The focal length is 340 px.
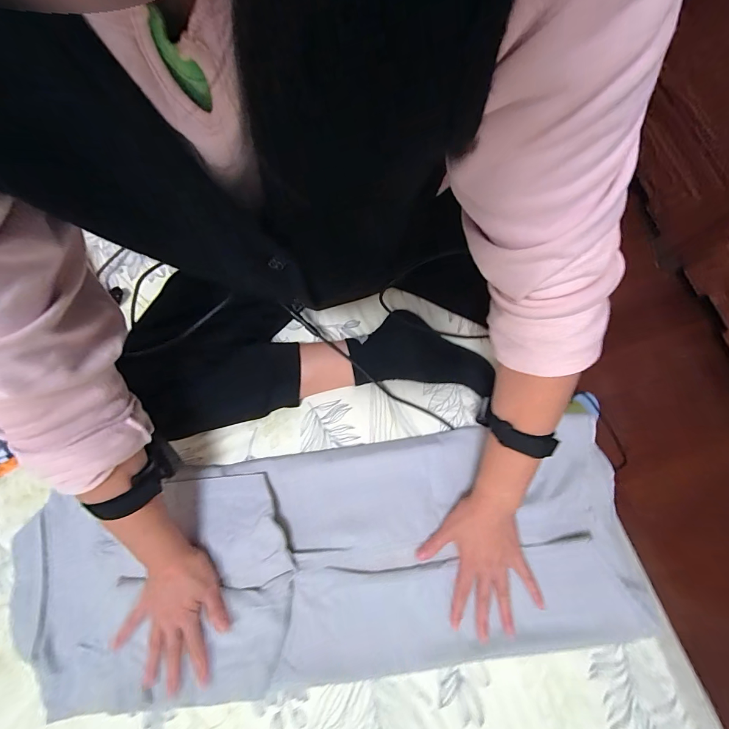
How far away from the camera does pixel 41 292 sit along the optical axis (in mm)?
248

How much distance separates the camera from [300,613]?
1.447ft

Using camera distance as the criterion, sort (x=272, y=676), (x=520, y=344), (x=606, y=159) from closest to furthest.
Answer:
(x=606, y=159) → (x=520, y=344) → (x=272, y=676)

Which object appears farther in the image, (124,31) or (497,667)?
(497,667)

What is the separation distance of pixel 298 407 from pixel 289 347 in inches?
3.70

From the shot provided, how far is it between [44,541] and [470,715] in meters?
0.594

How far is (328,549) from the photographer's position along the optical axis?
17.71 inches

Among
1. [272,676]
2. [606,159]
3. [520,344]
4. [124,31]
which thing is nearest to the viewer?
[124,31]

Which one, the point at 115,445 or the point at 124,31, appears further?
the point at 115,445

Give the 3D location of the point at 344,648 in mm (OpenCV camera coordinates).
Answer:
(-25, 361, 431)

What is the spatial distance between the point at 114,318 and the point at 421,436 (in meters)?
0.384

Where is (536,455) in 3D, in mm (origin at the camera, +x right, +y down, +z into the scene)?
(182, 97, 357)

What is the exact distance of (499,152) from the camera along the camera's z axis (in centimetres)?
17.5

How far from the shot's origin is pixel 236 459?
50.0 cm

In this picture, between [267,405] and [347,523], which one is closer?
[347,523]

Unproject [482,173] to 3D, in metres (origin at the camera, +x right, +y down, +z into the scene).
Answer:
(0.065, -0.104, 0.190)

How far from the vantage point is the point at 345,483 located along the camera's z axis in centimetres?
46.6

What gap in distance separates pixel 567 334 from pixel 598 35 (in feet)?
0.617

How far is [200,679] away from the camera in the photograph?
1.391 feet

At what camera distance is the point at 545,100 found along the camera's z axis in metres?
0.148

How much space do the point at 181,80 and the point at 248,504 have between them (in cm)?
43.4

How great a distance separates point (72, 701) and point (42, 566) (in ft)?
0.547

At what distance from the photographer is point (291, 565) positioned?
44.0cm
